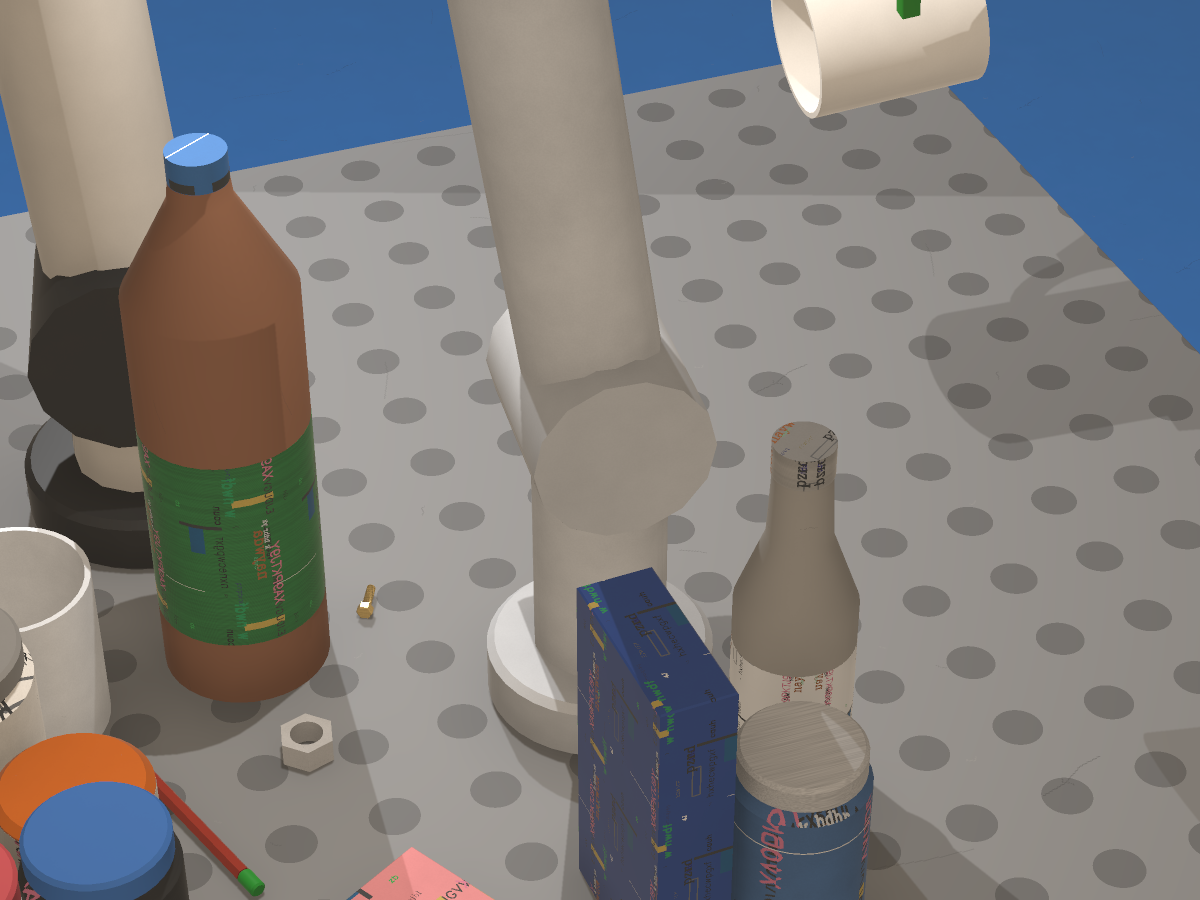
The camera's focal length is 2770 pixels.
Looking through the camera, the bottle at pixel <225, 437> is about 1.35 metres away.
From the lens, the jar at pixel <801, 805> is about 1.23 metres away.
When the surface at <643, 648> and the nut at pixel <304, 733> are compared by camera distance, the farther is the nut at pixel <304, 733>.
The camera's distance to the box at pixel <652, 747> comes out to 1.20 metres.
